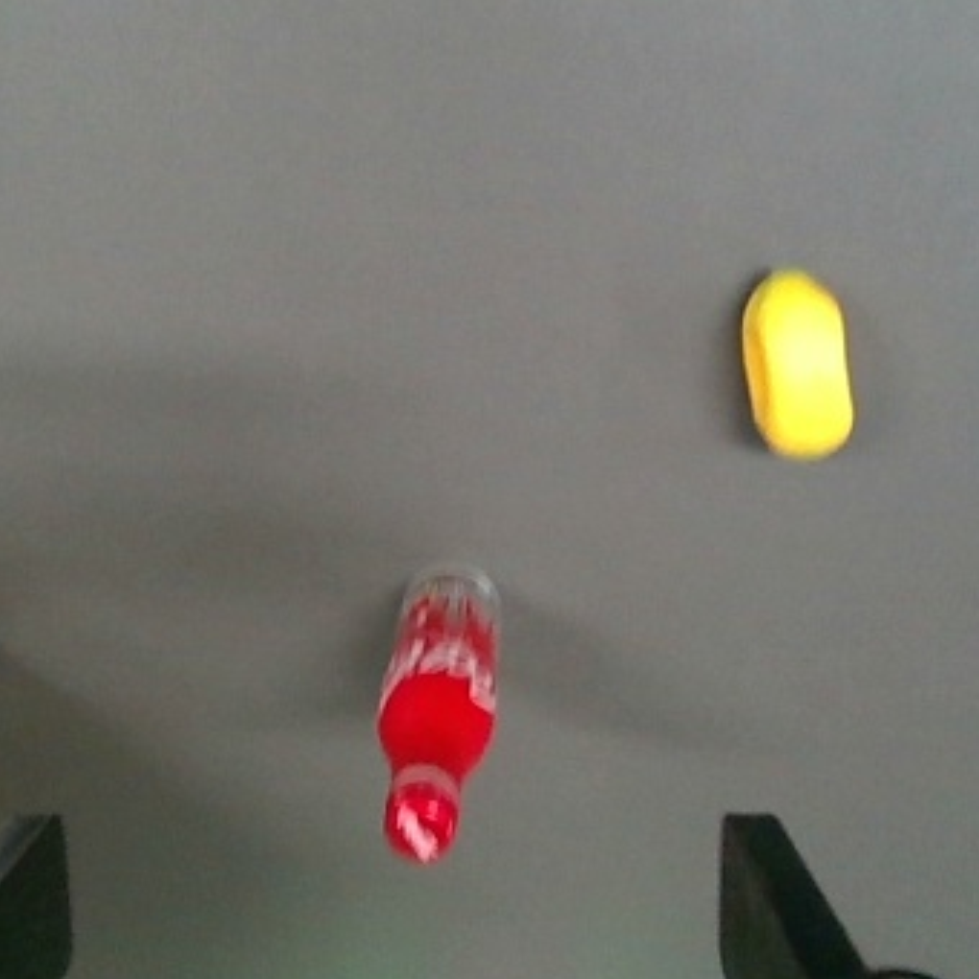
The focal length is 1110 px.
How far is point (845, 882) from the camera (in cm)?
64.2
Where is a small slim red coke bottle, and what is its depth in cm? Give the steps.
Location: (441, 678)
Opposite edges: (380, 702), (493, 725)
Size in pixels = sqrt((493 - 380)^2 + (725 - 702)^2) = 115 px
True size: about 5.1 cm
Distance = focal length * true size / size in pixels = 1110 * 5.1 / 115 = 49.2 cm
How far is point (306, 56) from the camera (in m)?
0.504
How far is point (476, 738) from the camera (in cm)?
47.9
